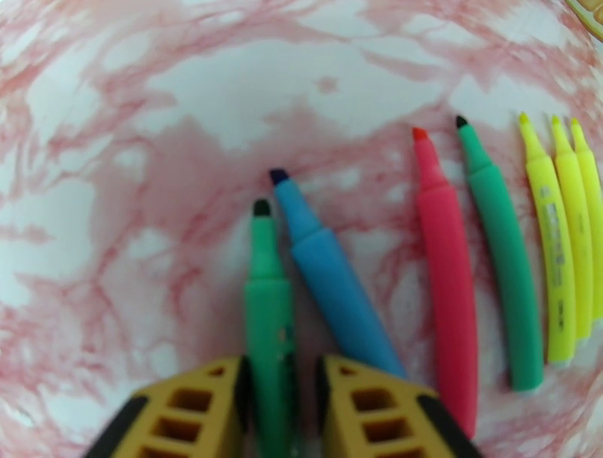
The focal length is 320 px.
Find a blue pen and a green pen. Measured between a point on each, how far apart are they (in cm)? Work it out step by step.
Blue pen: at (335, 288), depth ~ 9.0 cm
Green pen: at (268, 297), depth ~ 8.6 cm
Gap across the image ~ 1.9 cm
Depth gap = 9.0 - 8.6 = 0.4 cm
Total distance = sqrt(gap across the image**2 + depth gap**2) = sqrt(1.9**2 + 0.4**2) = 1.9 cm
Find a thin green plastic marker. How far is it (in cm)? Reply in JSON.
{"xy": [485, 177], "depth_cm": 10.0}
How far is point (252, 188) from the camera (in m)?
0.11
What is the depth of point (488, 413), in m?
0.09
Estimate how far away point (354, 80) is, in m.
0.12
